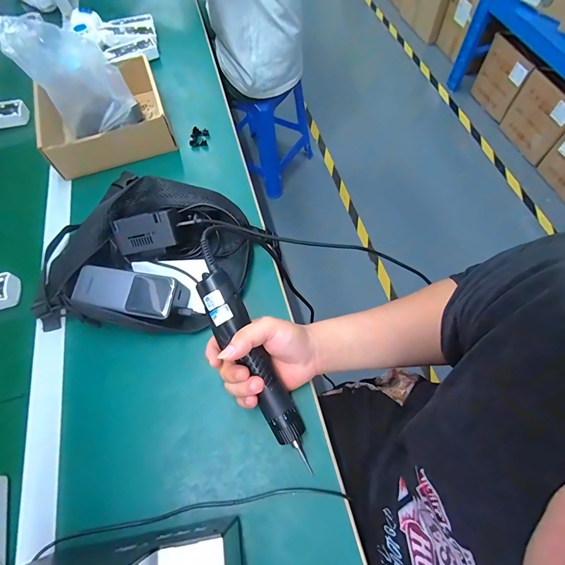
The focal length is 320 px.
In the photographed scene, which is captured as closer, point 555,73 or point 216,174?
point 216,174

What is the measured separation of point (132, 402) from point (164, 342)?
80 mm

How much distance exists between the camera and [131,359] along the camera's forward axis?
1.359 feet

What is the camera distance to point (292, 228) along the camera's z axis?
1719 millimetres

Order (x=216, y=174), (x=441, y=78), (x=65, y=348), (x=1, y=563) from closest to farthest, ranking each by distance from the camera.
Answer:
1. (x=1, y=563)
2. (x=65, y=348)
3. (x=216, y=174)
4. (x=441, y=78)

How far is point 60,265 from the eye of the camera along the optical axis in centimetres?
43.6

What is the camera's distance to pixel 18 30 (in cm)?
45.4

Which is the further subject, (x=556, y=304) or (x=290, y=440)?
(x=290, y=440)

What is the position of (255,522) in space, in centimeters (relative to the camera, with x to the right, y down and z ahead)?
(-2.7, 24.6, 32.7)

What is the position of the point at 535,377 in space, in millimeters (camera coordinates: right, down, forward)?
(156, 58, 198)

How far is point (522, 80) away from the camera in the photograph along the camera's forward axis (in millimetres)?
1383

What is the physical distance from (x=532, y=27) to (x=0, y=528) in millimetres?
2056

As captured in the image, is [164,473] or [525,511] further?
[164,473]

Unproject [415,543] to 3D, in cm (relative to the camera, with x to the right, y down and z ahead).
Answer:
(13.5, 26.4, 32.4)

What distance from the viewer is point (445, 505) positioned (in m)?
0.261

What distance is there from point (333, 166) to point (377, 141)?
0.712 ft

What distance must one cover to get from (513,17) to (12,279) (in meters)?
2.000

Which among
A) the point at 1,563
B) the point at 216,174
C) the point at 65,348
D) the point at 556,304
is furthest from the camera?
the point at 216,174

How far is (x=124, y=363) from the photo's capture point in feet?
1.352

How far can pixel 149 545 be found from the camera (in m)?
0.274

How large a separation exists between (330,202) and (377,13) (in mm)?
1575

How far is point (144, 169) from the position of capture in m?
0.569

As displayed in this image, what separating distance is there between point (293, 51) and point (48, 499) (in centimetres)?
124.2
